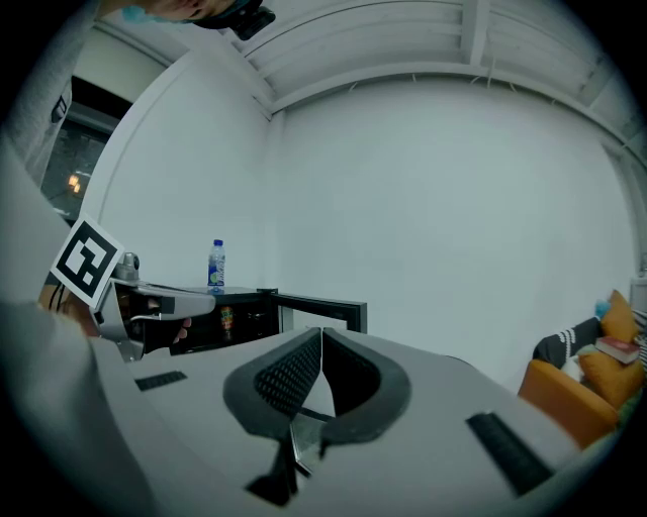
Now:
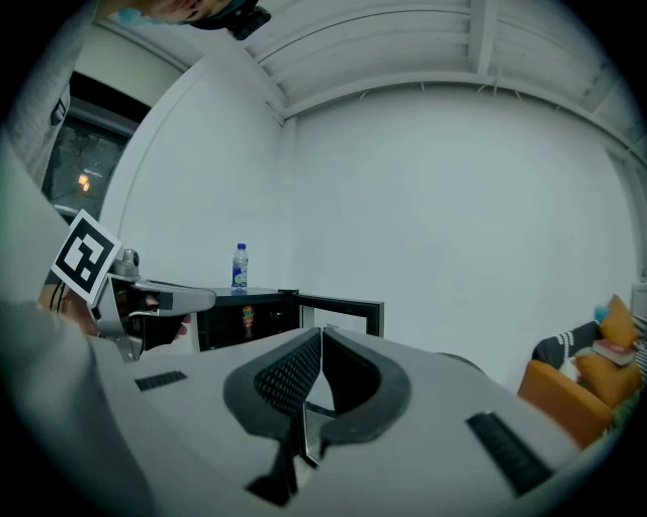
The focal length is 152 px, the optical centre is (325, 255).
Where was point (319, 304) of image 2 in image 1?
[298, 305]
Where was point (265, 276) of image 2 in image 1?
[246, 275]
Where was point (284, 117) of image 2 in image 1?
[271, 112]
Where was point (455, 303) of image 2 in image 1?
[450, 301]
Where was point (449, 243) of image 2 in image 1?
[442, 237]
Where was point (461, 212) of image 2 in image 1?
[454, 204]
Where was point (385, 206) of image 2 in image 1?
[373, 199]
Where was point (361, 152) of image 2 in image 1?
[348, 145]
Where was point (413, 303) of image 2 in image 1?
[405, 302]
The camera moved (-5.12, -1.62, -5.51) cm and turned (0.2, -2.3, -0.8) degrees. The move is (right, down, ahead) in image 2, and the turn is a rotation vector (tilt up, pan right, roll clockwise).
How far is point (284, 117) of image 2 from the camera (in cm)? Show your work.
In image 1: (271, 112)
Lens distortion: too large to triangulate
Estimated depth ≈ 125.3 cm
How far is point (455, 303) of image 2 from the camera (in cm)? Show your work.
In image 1: (450, 301)
Lens distortion: too large to triangulate
Estimated depth ≈ 64.2 cm
